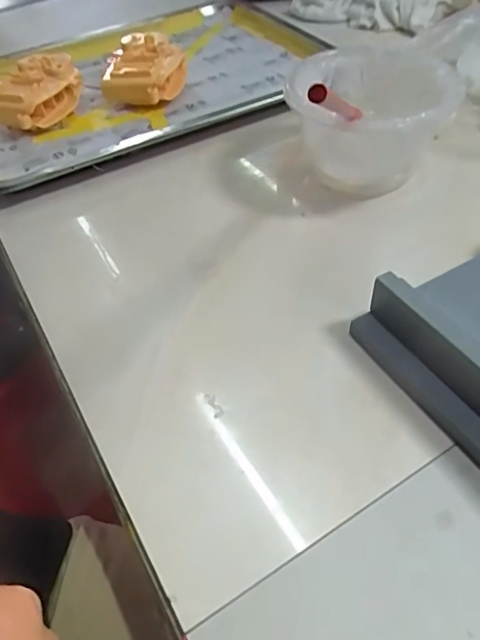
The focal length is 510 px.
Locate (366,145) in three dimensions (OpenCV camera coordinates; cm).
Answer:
(8.1, -11.2, 32.3)

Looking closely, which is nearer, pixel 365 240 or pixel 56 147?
pixel 365 240

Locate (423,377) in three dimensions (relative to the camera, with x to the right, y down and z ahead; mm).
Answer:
(90, 28, 248)

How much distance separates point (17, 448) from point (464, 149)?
598 millimetres

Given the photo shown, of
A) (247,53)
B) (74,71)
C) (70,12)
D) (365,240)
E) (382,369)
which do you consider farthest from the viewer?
(70,12)

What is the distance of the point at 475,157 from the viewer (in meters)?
0.38

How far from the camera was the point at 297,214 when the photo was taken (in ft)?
1.15

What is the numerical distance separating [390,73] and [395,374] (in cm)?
24.4

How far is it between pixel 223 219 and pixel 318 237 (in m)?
0.07

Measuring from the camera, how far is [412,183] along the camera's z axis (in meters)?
0.36

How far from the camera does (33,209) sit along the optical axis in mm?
383

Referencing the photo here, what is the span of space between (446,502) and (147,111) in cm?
40.1

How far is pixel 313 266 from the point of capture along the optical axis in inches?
13.16

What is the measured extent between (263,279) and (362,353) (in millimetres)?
85

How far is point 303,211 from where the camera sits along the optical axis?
35.3cm

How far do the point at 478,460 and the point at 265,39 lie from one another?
499 millimetres

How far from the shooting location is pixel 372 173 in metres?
0.35

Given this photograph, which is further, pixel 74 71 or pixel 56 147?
pixel 74 71

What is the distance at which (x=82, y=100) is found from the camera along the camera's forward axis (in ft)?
1.64

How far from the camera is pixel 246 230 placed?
1.140ft

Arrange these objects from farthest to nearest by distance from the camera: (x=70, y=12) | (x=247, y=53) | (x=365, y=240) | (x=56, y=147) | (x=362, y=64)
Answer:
(x=70, y=12)
(x=247, y=53)
(x=56, y=147)
(x=362, y=64)
(x=365, y=240)

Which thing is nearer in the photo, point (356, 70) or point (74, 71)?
point (356, 70)

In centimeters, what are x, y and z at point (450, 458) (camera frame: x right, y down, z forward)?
(9.5, 6.3, 22.9)
